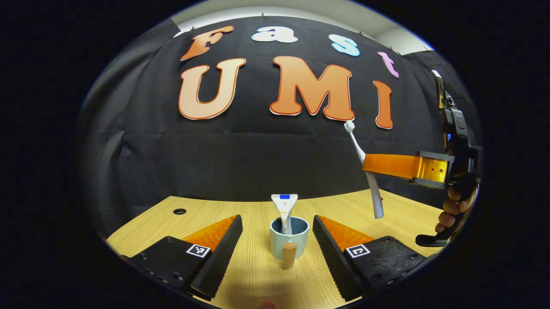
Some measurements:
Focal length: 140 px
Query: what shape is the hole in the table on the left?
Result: round
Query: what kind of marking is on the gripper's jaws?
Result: small black and white square markers
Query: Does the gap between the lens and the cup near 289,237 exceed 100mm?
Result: yes
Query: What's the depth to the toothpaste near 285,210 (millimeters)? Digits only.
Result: 243
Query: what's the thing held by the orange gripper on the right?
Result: a toothbrush
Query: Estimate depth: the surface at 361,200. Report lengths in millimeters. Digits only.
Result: 538
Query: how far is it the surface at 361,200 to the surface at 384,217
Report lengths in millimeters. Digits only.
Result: 193
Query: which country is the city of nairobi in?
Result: kenya
